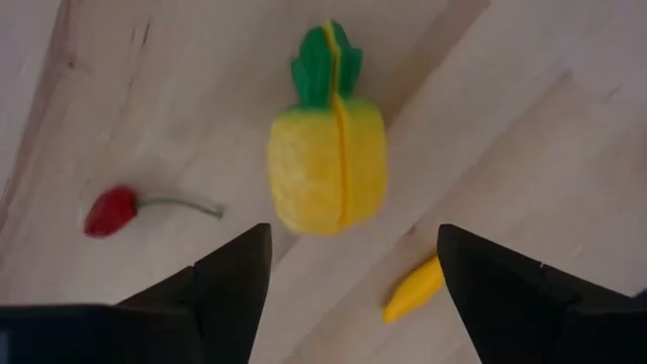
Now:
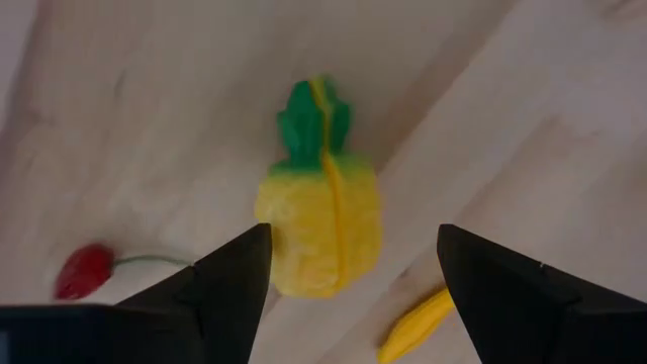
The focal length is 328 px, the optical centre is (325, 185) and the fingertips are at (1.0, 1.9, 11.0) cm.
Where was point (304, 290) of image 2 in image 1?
[311, 226]
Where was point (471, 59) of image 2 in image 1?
[480, 14]
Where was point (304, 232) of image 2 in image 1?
[311, 168]
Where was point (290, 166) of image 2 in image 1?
[300, 106]
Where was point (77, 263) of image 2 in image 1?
[105, 204]
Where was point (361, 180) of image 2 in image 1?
[368, 123]
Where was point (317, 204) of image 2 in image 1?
[324, 143]
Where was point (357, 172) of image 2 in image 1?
[364, 113]
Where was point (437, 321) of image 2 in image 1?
[438, 282]
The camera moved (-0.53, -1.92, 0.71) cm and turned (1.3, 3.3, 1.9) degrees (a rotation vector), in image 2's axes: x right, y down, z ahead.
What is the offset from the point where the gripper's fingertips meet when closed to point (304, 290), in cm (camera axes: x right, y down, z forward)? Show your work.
Same point in image 1: (311, 226)
Lens distortion: small
With the camera's turn undone = (311, 226) rotated by (-1.3, -3.3, -1.9) degrees = (293, 235)
Shift in y = 235 - 290 = -55 px
Pixels from centre = 235 - 185 = 50 px
Depth = (focal length * move down - pixels from centre * move ahead) / shift = (328 * (-1.92) - 50 * 0.71) / (-55) = (-629.76 - 35.5) / (-55) = -665.26 / (-55) = 12.1 cm
Right of the camera = (x - centre x) * depth / focal length = (304 - 325) * 12.1 / 328 = -0.8 cm
Down from the camera = (y - centre y) * depth / focal length = (290 - 185) * 12.1 / 328 = 3.9 cm
From the fingertips = (right, down, depth) - fingertips = (-0.8, 3.9, 12.1) - (1.0, 1.9, 11.0) = (-1.8, 2.0, 1.1) cm
If I closed now, would that point be between the fingertips? no
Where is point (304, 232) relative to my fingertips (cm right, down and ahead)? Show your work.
Same point in image 1: (311, 168)
Lens distortion: small
With the camera's turn undone = (311, 168) rotated by (-1.3, -3.3, -1.9) degrees = (292, 176)
Shift in y = 176 - 232 = -56 px
Pixels from centre = 176 - 185 = -9 px
Depth = (focal length * move down - pixels from centre * move ahead) / shift = (328 * (-1.92) - (-9) * 0.71) / (-56) = (-629.76 - (-6.39)) / (-56) = -623.37 / (-56) = 11.1 cm
Right of the camera = (x - centre x) * depth / focal length = (304 - 325) * 11.1 / 328 = -0.7 cm
Down from the camera = (y - centre y) * depth / focal length = (232 - 185) * 11.1 / 328 = 1.6 cm
From the fingertips = (right, down, depth) - fingertips = (-0.7, 1.6, 11.1) - (1.0, 1.9, 11.0) = (-1.7, -0.3, 0.1) cm
If I closed now, would that point be between the fingertips? yes
